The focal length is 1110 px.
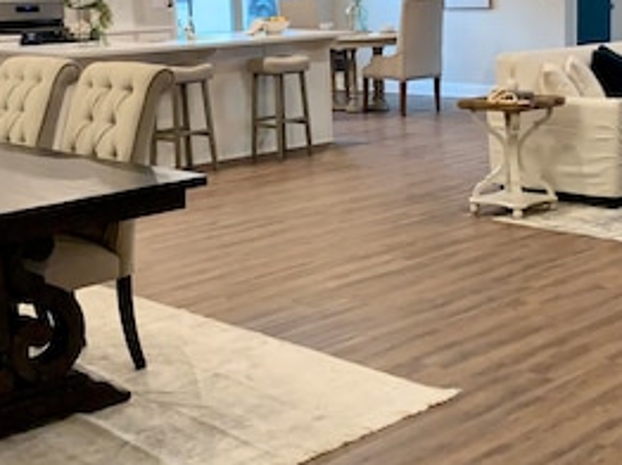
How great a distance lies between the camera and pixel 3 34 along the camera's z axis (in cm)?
949

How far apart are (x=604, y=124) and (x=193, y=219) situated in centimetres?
225

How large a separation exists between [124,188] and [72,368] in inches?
28.8

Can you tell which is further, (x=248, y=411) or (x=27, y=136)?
(x=27, y=136)

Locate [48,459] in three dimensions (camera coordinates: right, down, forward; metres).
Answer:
(-0.71, 0.61, 3.09)

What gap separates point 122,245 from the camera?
3.67 metres

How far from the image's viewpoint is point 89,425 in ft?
10.8

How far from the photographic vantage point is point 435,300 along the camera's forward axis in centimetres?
439

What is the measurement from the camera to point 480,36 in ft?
36.0

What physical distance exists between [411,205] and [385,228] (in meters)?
0.59

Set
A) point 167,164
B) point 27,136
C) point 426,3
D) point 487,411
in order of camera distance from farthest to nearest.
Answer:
point 426,3 → point 167,164 → point 27,136 → point 487,411

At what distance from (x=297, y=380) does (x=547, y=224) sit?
7.94ft

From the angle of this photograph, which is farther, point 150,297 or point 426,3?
point 426,3

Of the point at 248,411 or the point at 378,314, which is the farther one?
the point at 378,314

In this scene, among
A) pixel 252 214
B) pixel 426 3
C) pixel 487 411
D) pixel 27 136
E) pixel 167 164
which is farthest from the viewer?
pixel 426 3

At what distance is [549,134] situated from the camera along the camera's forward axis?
19.6ft

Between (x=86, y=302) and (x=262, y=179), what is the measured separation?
2.82 m

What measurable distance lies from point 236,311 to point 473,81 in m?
7.37

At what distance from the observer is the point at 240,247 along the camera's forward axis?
538cm

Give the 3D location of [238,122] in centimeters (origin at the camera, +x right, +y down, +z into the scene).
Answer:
(-52, -80, 793)

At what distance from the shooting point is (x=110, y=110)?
3.84 m

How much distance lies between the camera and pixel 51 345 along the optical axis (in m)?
3.35

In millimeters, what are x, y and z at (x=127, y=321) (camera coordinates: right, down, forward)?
(-599, 287, 3690)
